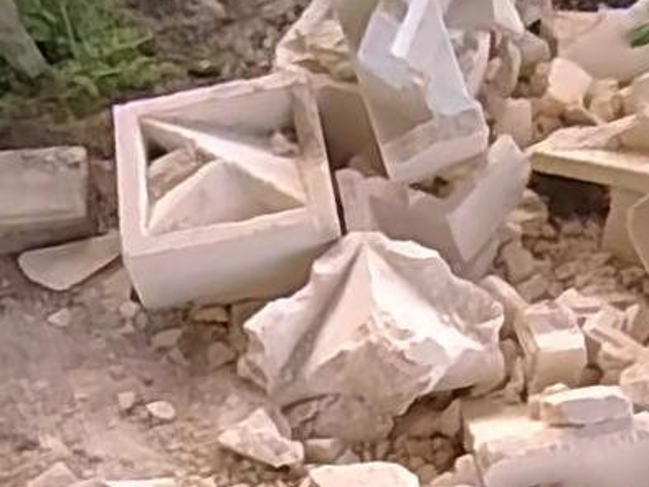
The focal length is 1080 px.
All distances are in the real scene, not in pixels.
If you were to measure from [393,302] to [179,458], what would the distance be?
227 millimetres

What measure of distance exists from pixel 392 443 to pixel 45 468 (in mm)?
295

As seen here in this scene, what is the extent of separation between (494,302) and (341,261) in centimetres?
14.1

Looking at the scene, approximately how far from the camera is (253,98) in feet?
3.529

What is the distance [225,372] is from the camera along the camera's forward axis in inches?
38.55

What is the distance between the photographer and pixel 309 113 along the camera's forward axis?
1080mm

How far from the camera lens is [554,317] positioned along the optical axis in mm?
960

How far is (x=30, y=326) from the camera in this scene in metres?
1.025

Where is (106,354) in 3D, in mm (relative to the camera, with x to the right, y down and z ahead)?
(-200, 103, 1000)

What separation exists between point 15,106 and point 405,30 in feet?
1.484

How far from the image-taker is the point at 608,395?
84.4 centimetres

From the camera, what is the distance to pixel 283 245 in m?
0.975

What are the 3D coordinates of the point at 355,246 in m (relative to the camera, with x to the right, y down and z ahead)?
(0.029, 0.004, 0.972)

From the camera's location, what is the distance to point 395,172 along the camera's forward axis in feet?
3.313

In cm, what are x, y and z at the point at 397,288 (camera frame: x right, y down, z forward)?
(6.5, 4.0, 94.6)

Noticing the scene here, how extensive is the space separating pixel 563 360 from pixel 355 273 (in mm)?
199

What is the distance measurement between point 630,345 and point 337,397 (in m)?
0.271

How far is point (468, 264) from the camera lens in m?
1.063
